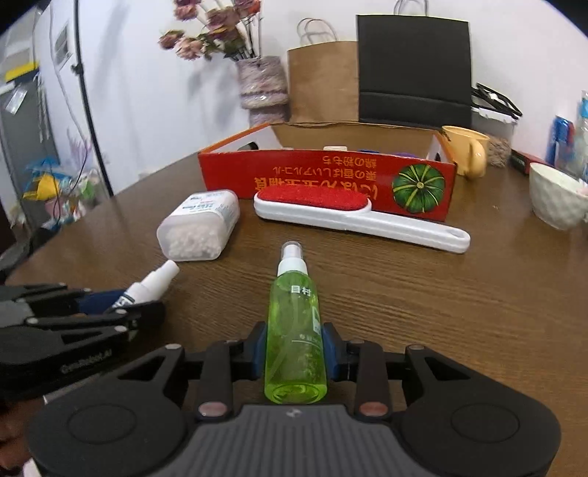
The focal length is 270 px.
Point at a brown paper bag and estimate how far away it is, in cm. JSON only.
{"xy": [323, 70], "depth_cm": 54.6}
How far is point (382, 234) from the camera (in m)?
0.250
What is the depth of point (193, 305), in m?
0.207
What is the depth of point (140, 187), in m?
0.492
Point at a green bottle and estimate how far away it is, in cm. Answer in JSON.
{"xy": [294, 358], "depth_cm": 11.4}
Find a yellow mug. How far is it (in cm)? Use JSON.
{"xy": [468, 144], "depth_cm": 35.7}
